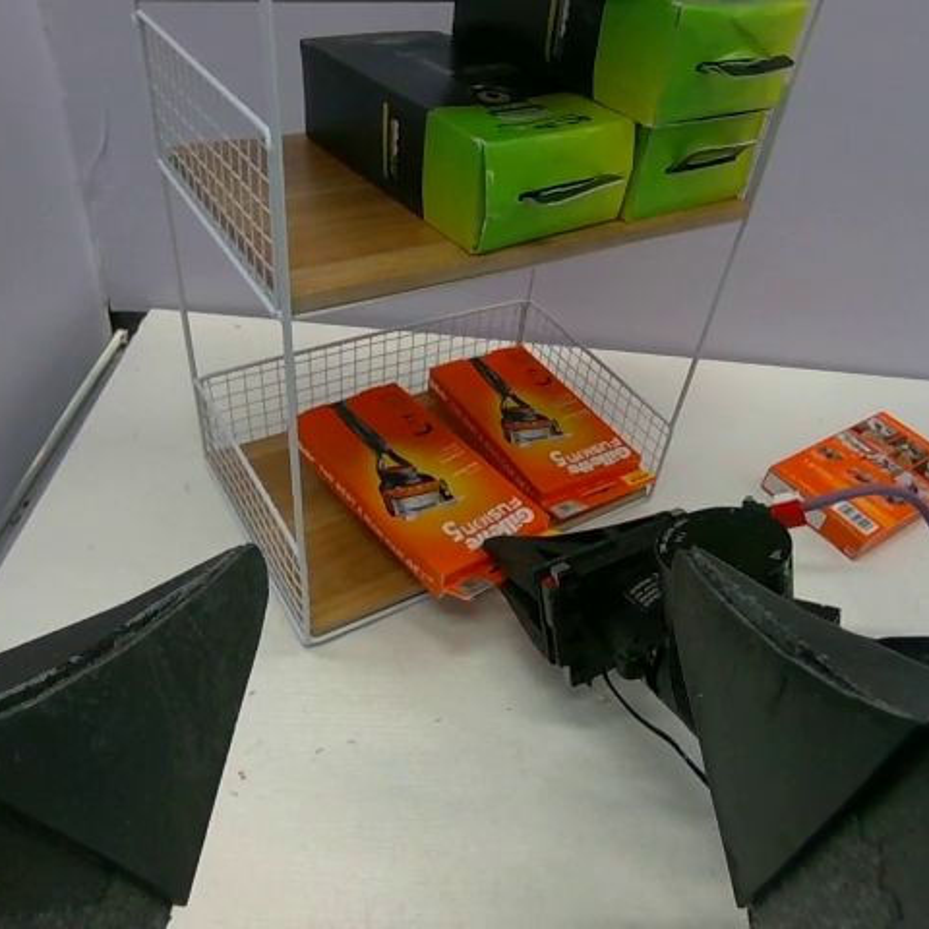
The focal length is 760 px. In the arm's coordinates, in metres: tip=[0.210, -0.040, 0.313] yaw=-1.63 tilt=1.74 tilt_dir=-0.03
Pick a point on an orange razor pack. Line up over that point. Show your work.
Orange razor pack: at (430, 498)
Spot straight below the gripper: below the picture
Gap right in the picture ≈ -0.014 m
Gap up in the picture ≈ 0.275 m
Picture right, in the arm's axes = (cos(yaw), sin(yaw)) = (cos(-1.63), sin(-1.63)) = (-0.059, -0.998)
Picture up, in the arm's axes = (-sin(yaw), cos(yaw)) = (0.998, -0.059)
Move = gap right · picture right + gap up · picture up = -0.014 · (-0.059, -0.998) + 0.275 · (0.998, -0.059) = (0.275, -0.002) m
Target = tip + move = (0.210, -0.040) + (0.275, -0.002) = (0.485, -0.042) m
Length of the move = √(0.275² + (-0.002)²) = 0.275 m
Lined up already (within 0.02 m)? 0.275 ≥ 0.02, so no
